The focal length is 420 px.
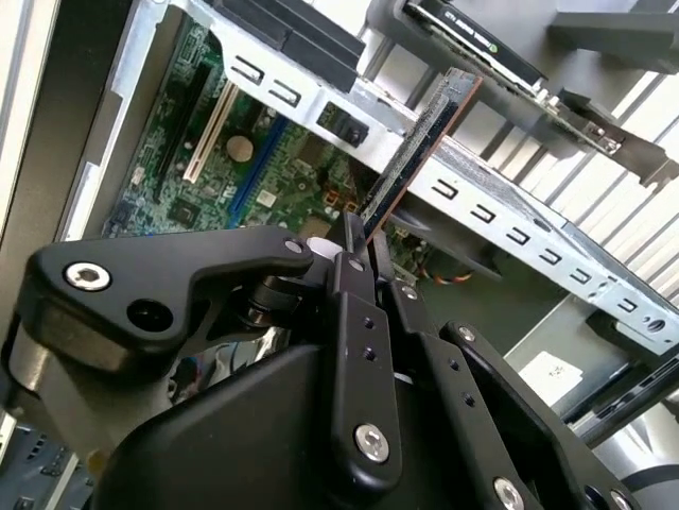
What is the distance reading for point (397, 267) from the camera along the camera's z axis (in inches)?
14.31

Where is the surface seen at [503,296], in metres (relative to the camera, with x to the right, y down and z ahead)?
(0.109, 0.028, 0.276)

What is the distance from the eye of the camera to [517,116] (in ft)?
1.083

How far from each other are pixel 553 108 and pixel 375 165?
0.494ft

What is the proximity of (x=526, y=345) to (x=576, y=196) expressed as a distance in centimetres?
19.2

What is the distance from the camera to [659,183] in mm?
233

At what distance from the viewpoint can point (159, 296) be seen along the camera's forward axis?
7.1 cm

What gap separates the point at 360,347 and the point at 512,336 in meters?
0.202

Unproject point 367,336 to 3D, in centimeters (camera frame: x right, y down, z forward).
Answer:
(0.6, 1.7, 8.8)

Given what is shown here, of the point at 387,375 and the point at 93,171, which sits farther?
the point at 93,171

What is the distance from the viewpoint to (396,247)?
0.373 metres

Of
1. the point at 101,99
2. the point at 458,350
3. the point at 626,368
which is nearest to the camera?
the point at 458,350

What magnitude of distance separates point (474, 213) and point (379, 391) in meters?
0.129

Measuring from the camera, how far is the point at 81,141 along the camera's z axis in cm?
16.2

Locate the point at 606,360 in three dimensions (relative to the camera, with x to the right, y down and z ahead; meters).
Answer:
(0.167, 0.066, 0.258)

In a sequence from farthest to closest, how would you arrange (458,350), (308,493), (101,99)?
1. (101,99)
2. (458,350)
3. (308,493)

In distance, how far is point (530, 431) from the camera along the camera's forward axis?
0.091m

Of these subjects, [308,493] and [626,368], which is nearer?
[308,493]

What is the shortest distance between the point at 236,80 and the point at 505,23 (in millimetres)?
232

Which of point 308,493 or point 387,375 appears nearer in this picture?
point 308,493

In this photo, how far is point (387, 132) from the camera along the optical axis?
6.49 inches

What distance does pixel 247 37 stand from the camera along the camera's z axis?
14.7 centimetres

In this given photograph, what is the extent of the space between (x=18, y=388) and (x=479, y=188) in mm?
168
